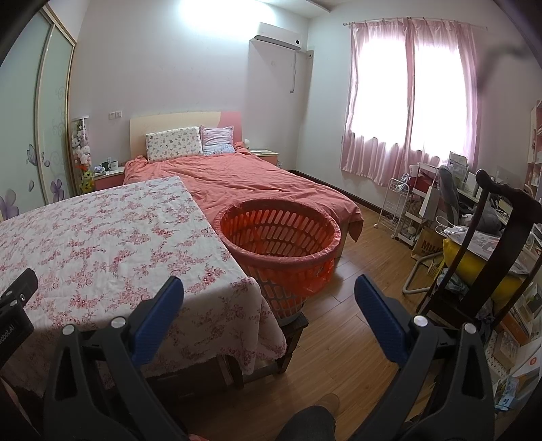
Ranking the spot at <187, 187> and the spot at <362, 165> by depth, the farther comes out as the spot at <362, 165>.
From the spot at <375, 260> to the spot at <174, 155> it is 2.32 m.
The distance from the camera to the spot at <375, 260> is 1.55 m.
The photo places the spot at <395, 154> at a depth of 2.02 m.
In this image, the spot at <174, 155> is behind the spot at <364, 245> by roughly 0.39 m.
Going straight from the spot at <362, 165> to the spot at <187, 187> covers 2.16 m.
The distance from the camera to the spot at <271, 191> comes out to 1.37 m.
